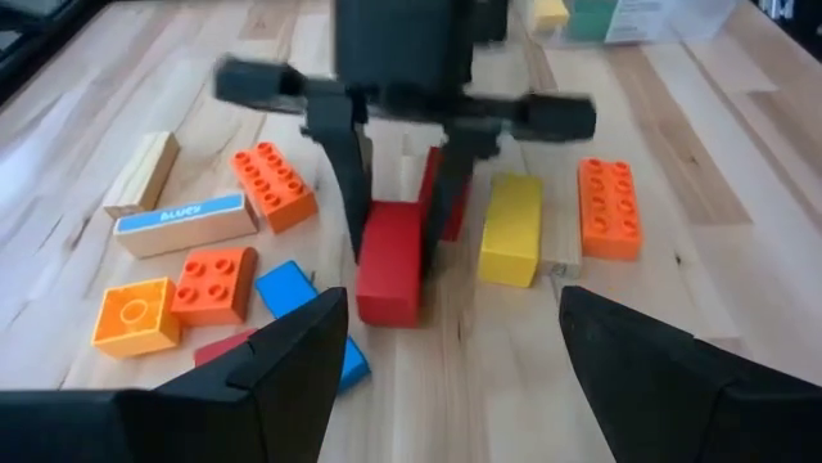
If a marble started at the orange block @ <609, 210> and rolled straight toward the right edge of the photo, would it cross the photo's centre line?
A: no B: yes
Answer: A
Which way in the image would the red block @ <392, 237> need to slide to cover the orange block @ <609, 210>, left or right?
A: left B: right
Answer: B
